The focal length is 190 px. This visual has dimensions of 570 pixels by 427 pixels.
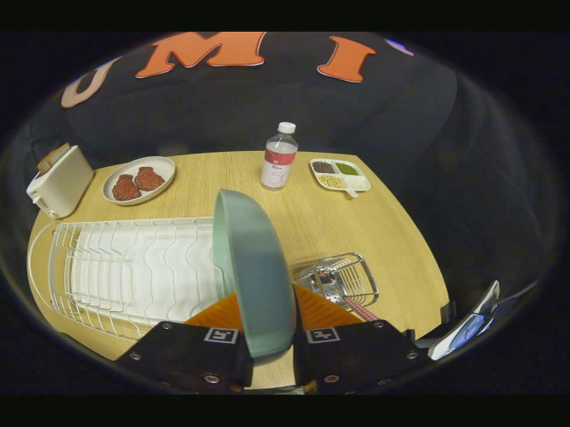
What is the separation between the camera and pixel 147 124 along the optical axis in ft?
1.286

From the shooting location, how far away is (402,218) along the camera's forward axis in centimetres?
47.0

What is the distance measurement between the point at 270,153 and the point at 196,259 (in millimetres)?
262

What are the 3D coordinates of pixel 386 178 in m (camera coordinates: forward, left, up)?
(0.820, -0.484, 0.191)

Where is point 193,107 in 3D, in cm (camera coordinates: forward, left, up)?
(39.9, 23.3, 32.9)

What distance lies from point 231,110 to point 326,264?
481 millimetres

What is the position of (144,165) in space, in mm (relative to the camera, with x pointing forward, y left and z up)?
(399, 363, 152)

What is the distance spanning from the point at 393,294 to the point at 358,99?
0.600m

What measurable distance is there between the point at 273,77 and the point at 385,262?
22.25 inches

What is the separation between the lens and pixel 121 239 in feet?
0.894

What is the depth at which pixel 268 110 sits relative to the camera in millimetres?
466

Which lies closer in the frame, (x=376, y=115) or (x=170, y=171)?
(x=170, y=171)

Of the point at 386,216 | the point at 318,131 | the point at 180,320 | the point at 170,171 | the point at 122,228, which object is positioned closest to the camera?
the point at 180,320

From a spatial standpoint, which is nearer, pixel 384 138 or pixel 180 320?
pixel 180 320

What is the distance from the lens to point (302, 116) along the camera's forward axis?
1.646 ft

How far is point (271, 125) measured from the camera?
51.1 cm

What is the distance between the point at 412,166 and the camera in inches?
29.80

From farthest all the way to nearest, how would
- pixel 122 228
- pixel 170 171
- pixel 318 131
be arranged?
pixel 318 131
pixel 170 171
pixel 122 228

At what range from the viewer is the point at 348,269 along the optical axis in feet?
0.938

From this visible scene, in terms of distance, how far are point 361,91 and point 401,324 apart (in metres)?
0.686

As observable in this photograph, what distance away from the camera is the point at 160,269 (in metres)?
0.262

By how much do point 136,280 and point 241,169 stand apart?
1.223ft
